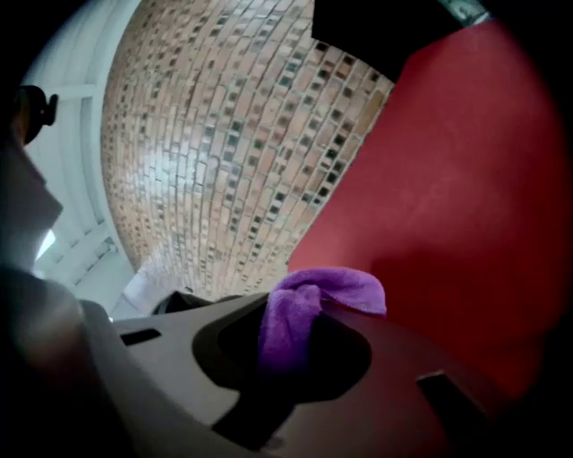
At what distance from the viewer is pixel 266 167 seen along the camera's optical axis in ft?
1.884

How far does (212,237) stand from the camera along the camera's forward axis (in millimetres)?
815

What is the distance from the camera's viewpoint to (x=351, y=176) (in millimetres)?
304

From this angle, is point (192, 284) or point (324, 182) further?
point (192, 284)

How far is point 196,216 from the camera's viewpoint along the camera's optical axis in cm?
73.3

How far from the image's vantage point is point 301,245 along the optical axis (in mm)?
457

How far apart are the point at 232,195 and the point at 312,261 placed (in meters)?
0.530

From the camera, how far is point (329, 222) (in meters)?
0.334

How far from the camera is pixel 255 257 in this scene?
886 mm

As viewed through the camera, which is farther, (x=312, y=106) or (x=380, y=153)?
(x=312, y=106)

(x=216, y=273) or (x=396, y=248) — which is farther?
(x=216, y=273)

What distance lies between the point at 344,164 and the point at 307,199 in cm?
23.5

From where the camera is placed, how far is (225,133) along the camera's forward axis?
0.494 m

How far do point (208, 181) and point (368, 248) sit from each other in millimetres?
729

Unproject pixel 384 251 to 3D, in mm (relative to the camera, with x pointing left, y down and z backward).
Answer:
(-128, 33, -150)

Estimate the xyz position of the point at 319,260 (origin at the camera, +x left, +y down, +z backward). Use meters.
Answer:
(-0.078, 0.080, -0.303)

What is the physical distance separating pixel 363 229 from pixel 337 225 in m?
0.082
